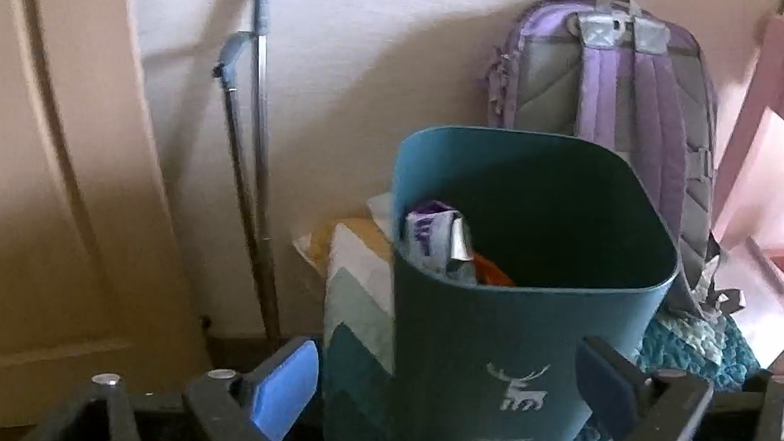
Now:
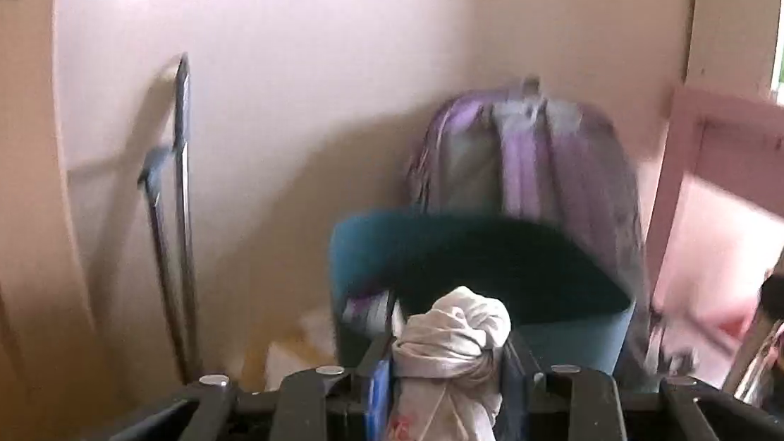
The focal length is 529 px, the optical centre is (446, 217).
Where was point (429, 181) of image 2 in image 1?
[507, 85]
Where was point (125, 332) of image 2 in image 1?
[197, 206]
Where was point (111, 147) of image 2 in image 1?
[188, 34]
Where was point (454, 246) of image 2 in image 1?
[521, 164]
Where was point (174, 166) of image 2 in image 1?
[250, 55]
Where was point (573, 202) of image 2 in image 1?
[649, 124]
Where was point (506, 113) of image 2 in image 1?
[592, 24]
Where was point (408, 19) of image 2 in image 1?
out of view
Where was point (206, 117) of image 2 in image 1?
[284, 5]
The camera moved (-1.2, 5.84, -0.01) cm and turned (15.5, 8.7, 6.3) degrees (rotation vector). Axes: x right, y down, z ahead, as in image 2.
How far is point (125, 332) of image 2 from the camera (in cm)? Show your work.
Match in image 1: (197, 206)
Lens distortion: too large to triangulate
Estimated depth ≈ 69.6 cm
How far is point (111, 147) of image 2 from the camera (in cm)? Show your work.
Match in image 1: (188, 34)
Lens distortion: too large to triangulate
Estimated depth ≈ 60.4 cm
